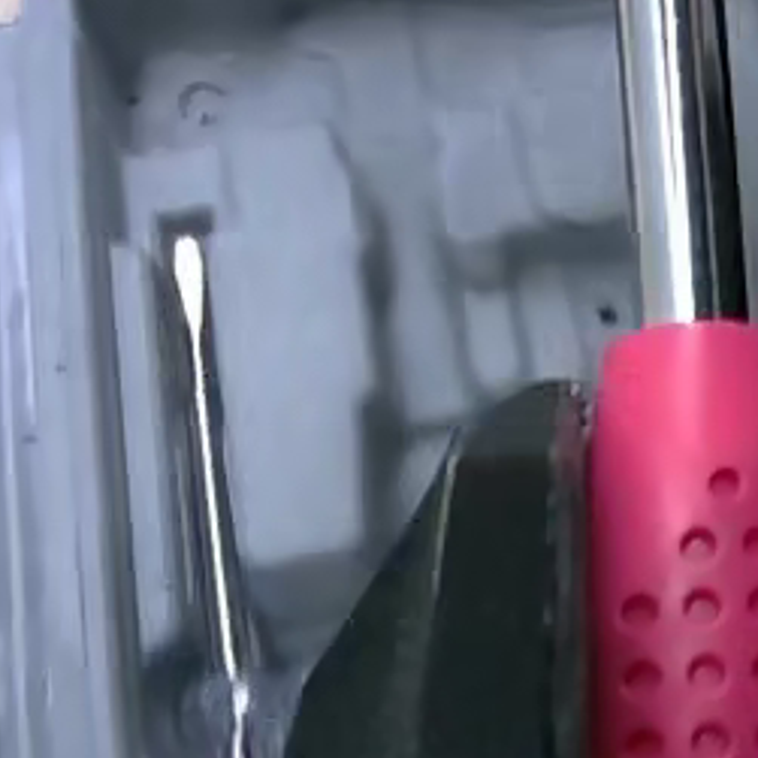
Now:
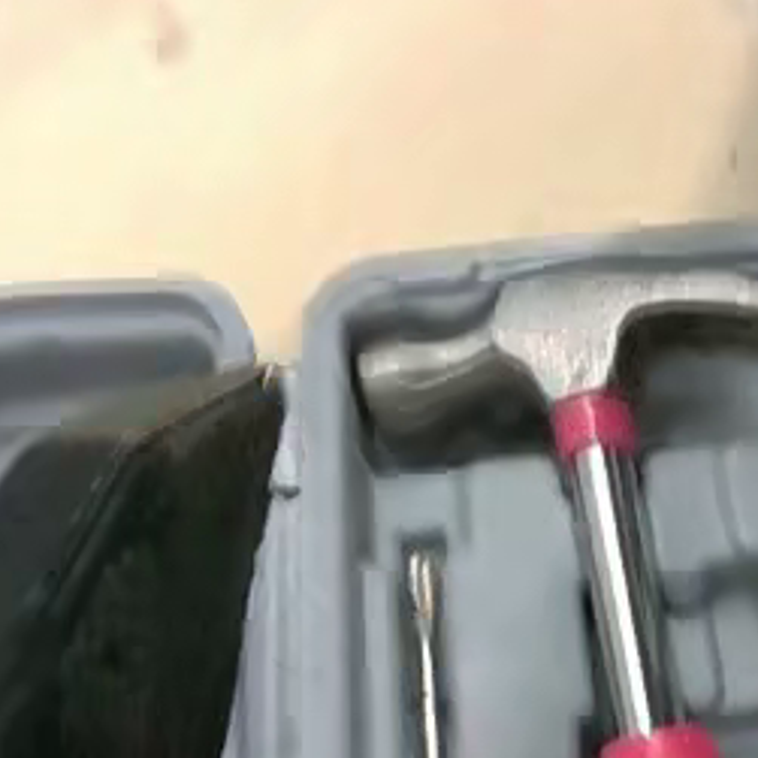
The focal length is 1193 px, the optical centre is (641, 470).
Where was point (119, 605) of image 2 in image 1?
on the gripper
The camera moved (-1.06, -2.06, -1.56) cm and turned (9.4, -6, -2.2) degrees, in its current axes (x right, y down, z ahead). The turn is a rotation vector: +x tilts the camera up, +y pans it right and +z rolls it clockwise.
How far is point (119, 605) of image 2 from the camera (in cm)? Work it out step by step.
Match in image 1: it moves with the camera, so can't triangulate
Depth: about 6.7 cm
